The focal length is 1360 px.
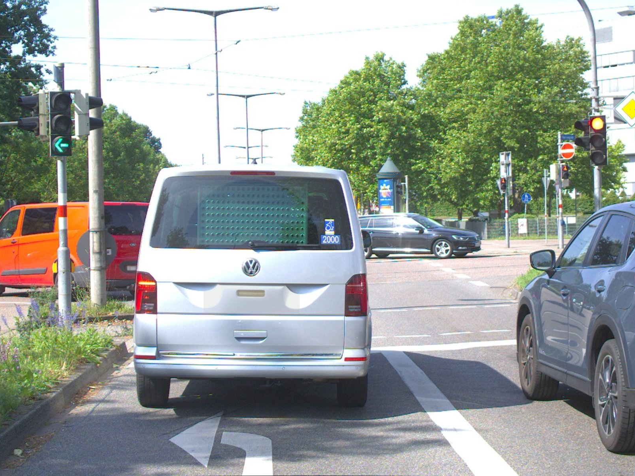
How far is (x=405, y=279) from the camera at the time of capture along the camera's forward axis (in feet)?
103

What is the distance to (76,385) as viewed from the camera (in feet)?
37.1

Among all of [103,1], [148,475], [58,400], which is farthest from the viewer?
[103,1]

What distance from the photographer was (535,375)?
11.8 m

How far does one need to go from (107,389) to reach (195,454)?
132 inches

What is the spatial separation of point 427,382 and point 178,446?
4060 millimetres

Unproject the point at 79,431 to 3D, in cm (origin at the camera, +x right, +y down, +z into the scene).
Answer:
(-169, 137, 964)

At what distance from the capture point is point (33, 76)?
231 ft

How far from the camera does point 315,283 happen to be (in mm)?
9894

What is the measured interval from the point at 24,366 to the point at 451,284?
773 inches

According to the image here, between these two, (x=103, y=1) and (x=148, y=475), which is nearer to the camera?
(x=148, y=475)

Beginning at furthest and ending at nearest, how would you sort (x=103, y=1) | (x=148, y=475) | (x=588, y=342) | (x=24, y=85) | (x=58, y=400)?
(x=24, y=85) → (x=103, y=1) → (x=58, y=400) → (x=588, y=342) → (x=148, y=475)

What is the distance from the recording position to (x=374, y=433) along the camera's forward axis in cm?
979

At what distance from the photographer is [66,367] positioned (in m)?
11.7

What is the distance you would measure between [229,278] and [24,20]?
62574mm

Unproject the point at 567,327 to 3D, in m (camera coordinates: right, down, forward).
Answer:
(1.93, 0.69, 10.53)

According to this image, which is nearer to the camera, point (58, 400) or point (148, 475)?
point (148, 475)

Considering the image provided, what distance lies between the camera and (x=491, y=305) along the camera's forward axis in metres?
23.7

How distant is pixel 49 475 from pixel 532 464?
2.98m

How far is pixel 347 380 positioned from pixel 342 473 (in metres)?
1.64

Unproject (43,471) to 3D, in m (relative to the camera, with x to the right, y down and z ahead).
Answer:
(-1.65, 1.39, 8.13)

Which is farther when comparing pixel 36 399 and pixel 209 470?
pixel 36 399

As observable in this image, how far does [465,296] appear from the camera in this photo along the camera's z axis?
2599 cm
